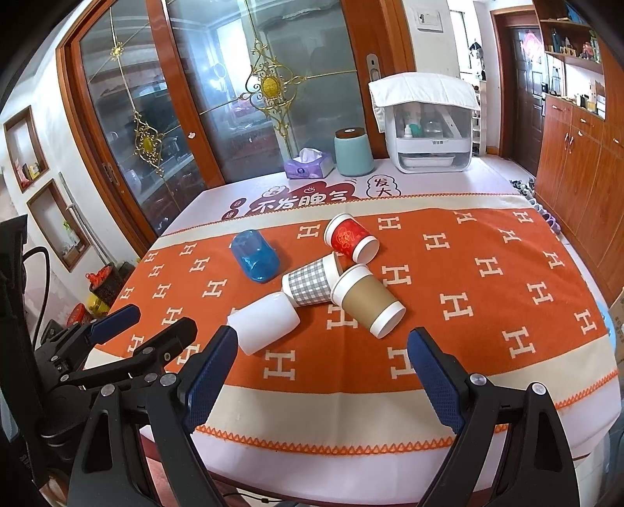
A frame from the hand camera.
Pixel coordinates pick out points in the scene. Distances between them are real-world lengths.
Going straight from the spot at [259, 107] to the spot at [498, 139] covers 334 cm.
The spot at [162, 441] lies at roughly 4 cm from the camera.
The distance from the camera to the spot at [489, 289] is 32 cm.
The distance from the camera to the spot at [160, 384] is 7 cm.
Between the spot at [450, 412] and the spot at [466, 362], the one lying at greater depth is the spot at [466, 362].
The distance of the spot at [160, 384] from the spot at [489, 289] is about 42 cm.
